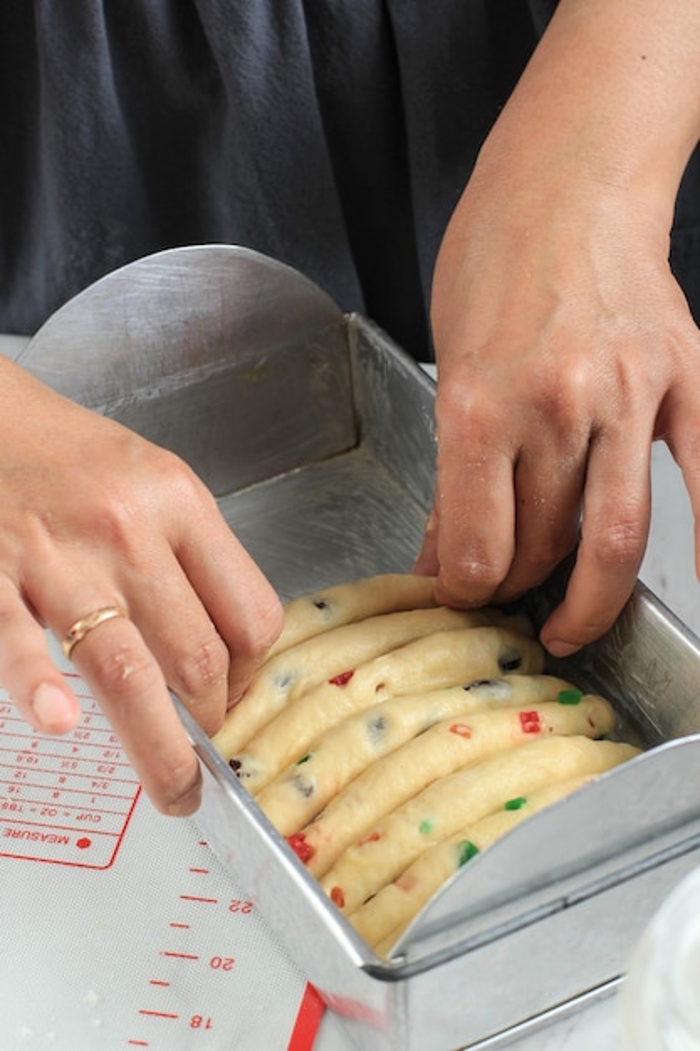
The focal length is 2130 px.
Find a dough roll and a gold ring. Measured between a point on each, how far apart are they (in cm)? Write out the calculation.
Dough roll: at (459, 808), depth: about 61.3 cm
Gold ring: at (88, 627), depth: about 56.7 cm
Gap across the image: about 11.5 cm
Depth gap = 61.3 - 56.7 = 4.6 cm
Total distance = sqrt(gap across the image^2 + depth gap^2) = sqrt(11.5^2 + 4.6^2) = 12.4 cm
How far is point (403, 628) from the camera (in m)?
0.69
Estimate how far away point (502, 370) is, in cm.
63.9
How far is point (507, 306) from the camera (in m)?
0.65
